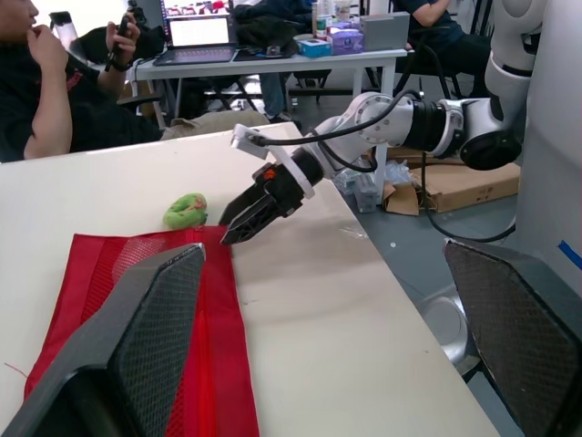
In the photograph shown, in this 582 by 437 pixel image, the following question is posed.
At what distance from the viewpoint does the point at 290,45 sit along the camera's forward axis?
4.706 ft

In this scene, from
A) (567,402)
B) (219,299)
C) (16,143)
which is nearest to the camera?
(567,402)

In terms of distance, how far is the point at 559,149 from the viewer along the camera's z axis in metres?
0.269

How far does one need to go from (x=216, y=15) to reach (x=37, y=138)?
958 millimetres

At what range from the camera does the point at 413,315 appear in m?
0.340

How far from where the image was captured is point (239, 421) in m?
0.259

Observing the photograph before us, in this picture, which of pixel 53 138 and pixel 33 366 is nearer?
pixel 33 366

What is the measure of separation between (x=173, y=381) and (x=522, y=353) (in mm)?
73

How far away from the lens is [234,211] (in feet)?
1.361

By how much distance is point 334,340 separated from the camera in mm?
321

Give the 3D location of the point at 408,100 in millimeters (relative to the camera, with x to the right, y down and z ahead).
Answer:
(134, -134, 404)

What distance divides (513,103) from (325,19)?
3.984 ft

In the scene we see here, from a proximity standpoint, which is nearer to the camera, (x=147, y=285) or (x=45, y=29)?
(x=147, y=285)

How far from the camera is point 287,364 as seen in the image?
0.306 metres

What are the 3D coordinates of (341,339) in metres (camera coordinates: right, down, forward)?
(0.045, 0.109, 0.322)

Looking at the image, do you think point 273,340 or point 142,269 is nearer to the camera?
point 142,269

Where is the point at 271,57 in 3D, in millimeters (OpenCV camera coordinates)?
(-73, -618, 1364)

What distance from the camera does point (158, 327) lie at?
0.233 ft

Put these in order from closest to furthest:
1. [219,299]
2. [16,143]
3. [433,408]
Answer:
[433,408] < [219,299] < [16,143]

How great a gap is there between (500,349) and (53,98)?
41.00 inches

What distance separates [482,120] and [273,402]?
14.33 inches

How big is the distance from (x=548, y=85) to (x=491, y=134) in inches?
4.67

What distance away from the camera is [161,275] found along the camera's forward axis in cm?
7.5
